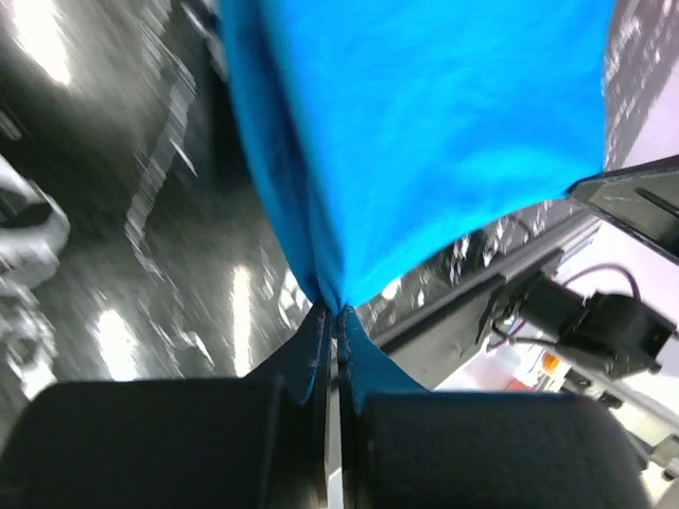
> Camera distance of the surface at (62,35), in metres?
The surface at (62,35) sits about 0.098 metres away.
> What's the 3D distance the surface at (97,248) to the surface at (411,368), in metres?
About 0.309 metres, straight-line.
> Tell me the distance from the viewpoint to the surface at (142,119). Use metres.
About 0.119 metres from the camera.
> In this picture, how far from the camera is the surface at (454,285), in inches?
I'd say 14.5 inches.
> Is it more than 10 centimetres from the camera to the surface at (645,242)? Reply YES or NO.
YES
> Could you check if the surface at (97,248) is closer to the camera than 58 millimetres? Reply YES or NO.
NO
